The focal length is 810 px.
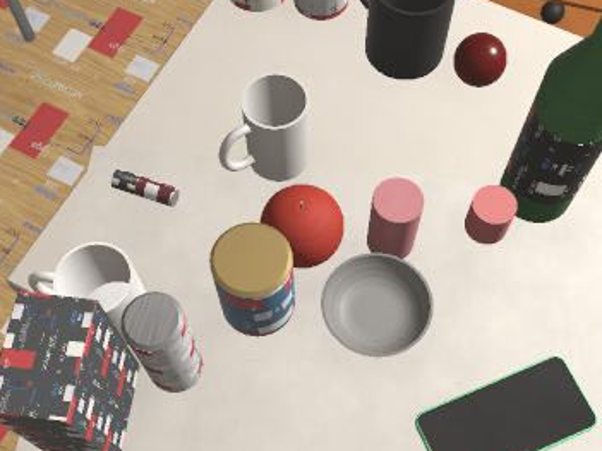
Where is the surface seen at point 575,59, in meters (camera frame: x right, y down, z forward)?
(0.224, -0.135, 0.672)

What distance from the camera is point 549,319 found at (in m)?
0.802

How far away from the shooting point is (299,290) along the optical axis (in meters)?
0.820

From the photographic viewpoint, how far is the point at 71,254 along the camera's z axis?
0.743m

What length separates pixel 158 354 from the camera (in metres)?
0.665

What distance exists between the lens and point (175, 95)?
0.933m

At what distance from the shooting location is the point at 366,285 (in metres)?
0.817

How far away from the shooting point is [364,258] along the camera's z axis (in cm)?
80.7

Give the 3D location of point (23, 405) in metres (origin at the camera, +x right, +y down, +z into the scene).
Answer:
(-0.207, 0.134, 0.595)

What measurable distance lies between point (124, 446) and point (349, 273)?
0.274 m

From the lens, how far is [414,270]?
0.798 meters

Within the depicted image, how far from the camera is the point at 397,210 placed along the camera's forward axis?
2.499 ft

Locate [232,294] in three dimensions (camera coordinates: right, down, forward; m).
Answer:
(-0.060, 0.060, 0.705)
